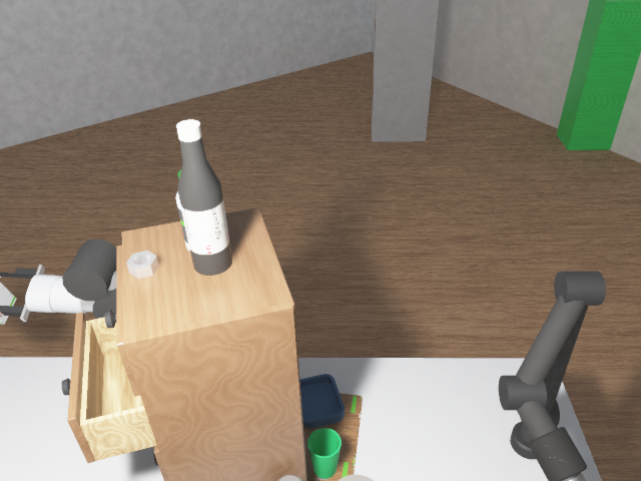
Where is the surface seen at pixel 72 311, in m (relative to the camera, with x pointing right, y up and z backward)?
(-0.503, -0.143, -1.144)

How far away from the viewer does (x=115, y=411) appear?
3.129 ft

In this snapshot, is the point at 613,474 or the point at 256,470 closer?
the point at 256,470

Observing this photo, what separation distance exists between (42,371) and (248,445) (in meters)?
0.708

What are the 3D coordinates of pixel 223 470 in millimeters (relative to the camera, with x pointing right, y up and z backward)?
(-164, -390, -959)

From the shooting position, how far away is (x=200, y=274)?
85.1cm

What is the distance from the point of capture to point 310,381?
1.308m

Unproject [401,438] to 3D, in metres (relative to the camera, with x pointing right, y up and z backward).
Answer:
(0.171, -0.421, -1.200)

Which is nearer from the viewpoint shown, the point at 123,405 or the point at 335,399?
the point at 123,405

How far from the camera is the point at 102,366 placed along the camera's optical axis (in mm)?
1028

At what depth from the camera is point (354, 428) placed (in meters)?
1.222

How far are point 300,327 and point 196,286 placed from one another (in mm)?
1513

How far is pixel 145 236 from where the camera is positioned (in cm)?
93.1

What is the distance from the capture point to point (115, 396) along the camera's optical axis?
0.979 m

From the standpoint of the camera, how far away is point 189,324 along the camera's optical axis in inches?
30.15

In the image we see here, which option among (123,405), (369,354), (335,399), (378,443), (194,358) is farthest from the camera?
(369,354)

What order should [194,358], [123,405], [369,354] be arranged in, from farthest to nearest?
[369,354]
[123,405]
[194,358]

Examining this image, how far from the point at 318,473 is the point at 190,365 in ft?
1.540

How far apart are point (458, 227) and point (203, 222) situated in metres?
2.220

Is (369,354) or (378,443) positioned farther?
(369,354)

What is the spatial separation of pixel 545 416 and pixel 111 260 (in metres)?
0.838

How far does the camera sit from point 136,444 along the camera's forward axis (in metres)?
0.888

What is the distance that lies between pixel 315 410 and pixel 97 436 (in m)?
0.527
